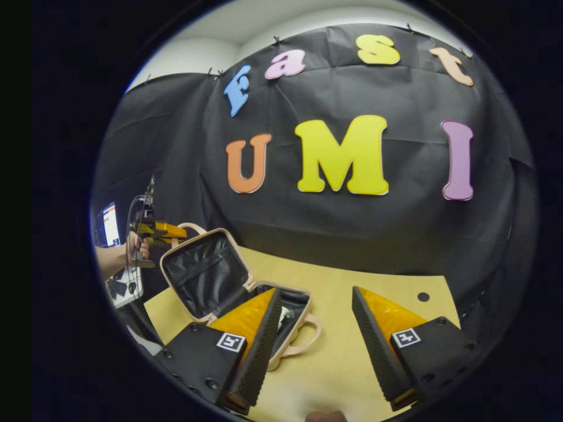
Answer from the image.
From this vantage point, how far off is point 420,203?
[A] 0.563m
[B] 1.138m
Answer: A
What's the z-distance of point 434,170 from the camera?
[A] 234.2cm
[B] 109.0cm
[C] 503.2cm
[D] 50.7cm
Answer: D
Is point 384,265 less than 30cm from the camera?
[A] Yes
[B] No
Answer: B
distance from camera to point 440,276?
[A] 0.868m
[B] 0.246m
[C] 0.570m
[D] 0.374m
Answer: C
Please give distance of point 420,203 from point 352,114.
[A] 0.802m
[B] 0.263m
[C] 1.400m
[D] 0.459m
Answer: D
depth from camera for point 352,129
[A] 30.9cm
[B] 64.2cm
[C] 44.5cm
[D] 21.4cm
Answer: B
